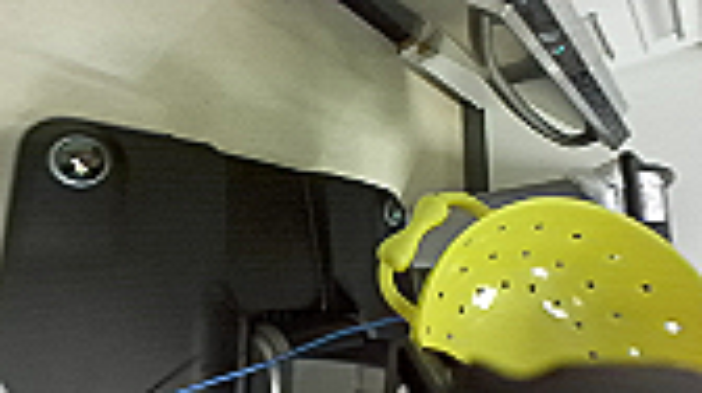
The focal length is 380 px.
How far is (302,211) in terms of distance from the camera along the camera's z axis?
2.194 ft

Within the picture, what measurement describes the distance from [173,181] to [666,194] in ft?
3.312

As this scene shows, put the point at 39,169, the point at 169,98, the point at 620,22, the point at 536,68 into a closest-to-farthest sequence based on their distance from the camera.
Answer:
the point at 39,169 → the point at 536,68 → the point at 169,98 → the point at 620,22

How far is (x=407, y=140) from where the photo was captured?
139.8 cm

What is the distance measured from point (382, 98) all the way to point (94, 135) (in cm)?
102.3

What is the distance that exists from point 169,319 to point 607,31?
4.725 ft

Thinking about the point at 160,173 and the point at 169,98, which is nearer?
the point at 160,173

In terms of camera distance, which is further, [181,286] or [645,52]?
[645,52]

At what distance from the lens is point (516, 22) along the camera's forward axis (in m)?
0.489

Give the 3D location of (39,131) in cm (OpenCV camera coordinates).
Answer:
(-32.3, -6.7, 39.3)

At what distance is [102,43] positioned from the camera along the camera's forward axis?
2.364 feet

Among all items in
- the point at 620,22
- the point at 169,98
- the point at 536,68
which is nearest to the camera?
the point at 536,68

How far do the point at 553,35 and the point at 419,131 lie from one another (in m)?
0.948

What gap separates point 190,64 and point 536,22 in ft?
2.272

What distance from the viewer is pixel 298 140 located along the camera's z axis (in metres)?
1.026

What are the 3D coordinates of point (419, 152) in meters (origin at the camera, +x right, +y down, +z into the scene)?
(0.263, -0.168, 1.445)

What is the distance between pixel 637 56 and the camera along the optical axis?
4.353ft

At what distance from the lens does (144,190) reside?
0.454 meters

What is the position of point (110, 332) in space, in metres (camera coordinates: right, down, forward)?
(-0.254, 0.144, 0.401)

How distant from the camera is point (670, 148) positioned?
126.5 centimetres

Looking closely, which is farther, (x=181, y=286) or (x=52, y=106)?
(x=52, y=106)

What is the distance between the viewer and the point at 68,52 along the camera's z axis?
0.681m

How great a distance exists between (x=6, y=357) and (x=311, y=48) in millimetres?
986
